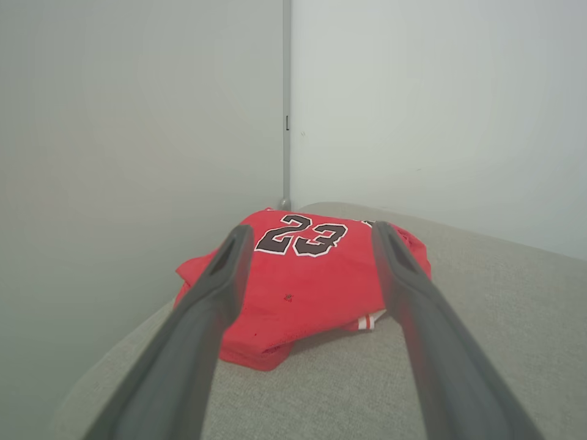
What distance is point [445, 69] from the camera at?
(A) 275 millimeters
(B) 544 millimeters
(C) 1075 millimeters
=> (B) 544 millimeters
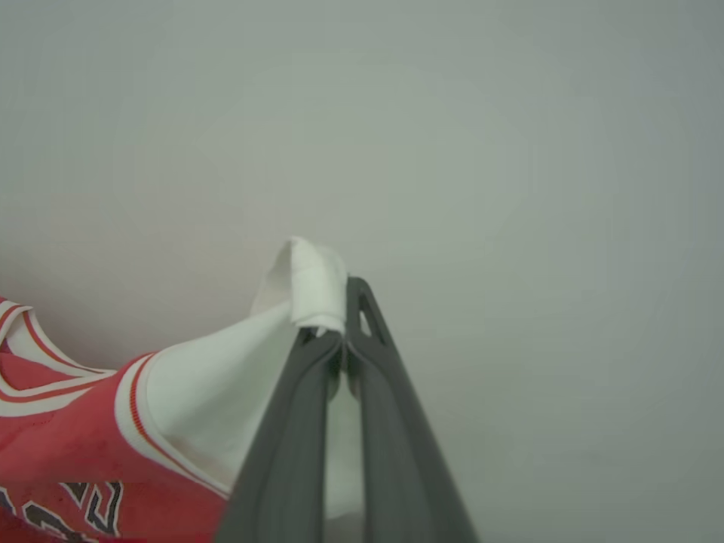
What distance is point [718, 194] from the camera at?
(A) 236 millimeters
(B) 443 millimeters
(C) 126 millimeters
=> (A) 236 millimeters
